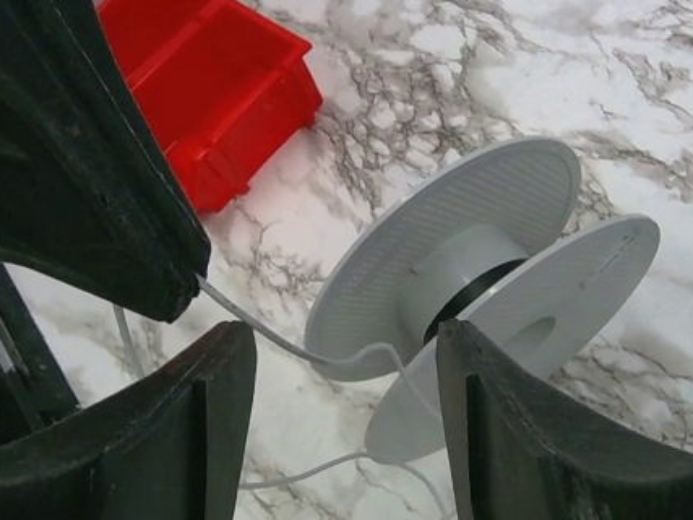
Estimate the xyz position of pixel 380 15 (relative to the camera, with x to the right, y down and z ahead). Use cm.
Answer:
(3.4, -24.6, 63.5)

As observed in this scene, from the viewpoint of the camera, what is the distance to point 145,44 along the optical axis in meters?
0.667

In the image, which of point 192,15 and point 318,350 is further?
point 192,15

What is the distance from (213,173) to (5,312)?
0.250m

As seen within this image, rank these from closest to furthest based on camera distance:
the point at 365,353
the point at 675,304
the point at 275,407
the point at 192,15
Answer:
the point at 365,353
the point at 675,304
the point at 275,407
the point at 192,15

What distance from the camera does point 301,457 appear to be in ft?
1.532

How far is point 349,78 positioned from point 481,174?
32.7 cm

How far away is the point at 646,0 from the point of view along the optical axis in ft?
1.810

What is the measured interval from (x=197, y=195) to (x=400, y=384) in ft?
1.046

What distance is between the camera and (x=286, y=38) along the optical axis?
543 millimetres

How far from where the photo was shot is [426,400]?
31.5 centimetres

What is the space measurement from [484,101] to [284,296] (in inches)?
9.55

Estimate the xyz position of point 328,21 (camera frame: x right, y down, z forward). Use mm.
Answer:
(-18, -244, 651)

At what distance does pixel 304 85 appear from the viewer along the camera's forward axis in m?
0.563

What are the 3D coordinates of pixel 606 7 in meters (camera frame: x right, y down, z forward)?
(0.235, -0.228, 0.561)

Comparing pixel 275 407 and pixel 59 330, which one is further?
pixel 59 330

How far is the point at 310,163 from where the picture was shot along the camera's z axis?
1.899ft

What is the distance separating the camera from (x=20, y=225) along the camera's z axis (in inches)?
4.68

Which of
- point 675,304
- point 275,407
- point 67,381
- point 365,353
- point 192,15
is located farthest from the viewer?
point 192,15

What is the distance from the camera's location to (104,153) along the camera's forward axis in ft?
0.363

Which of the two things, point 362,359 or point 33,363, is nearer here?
point 362,359

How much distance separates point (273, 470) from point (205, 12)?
406mm

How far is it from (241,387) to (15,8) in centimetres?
7.9
